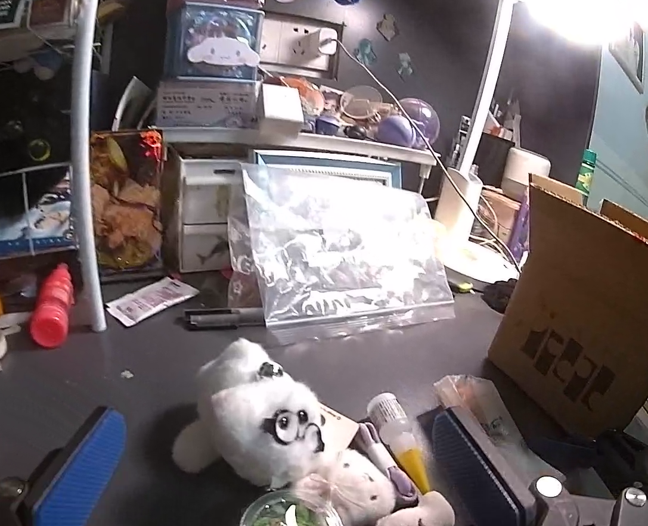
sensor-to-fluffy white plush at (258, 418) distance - 148 millimetres
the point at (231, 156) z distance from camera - 359 millimetres
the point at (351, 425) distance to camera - 213 millimetres
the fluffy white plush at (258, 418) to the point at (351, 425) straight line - 87 millimetres
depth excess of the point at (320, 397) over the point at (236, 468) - 98 millimetres
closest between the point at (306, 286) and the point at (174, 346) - The point at (174, 346)
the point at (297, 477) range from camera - 155 millimetres
